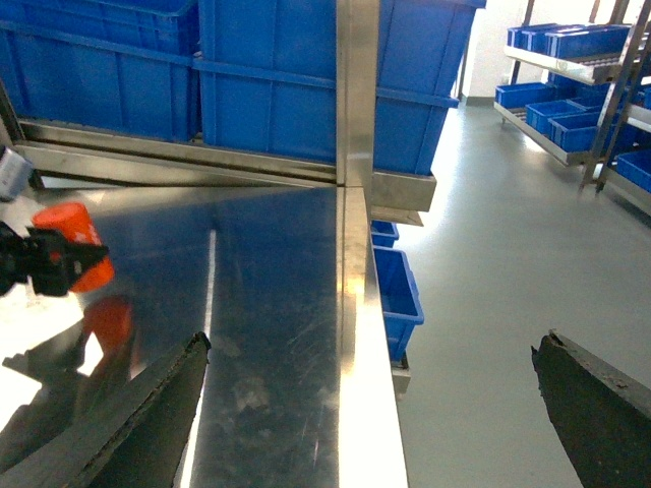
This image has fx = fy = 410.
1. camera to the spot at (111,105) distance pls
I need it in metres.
0.800 m
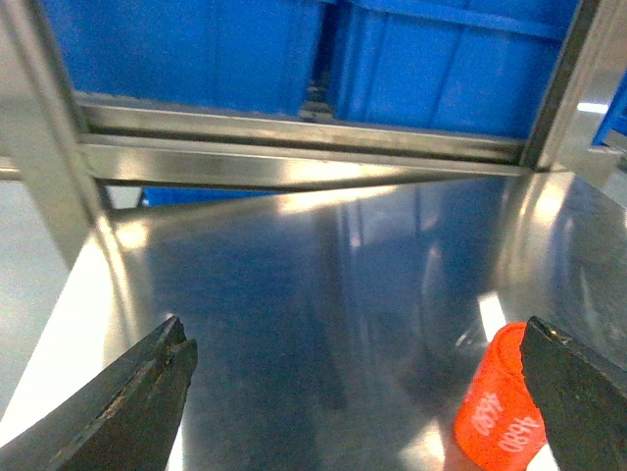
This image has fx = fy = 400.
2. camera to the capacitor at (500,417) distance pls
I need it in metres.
0.208 m
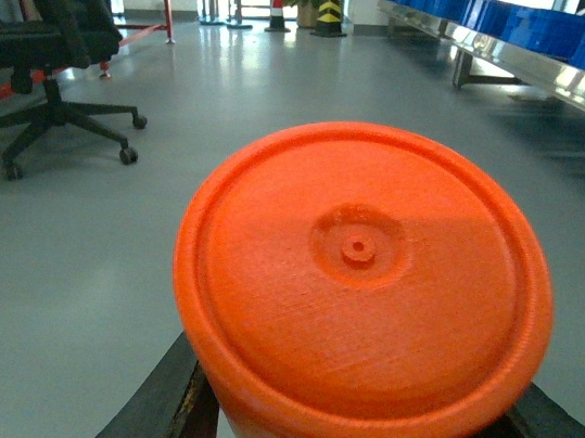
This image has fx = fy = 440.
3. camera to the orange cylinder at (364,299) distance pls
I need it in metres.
0.060 m
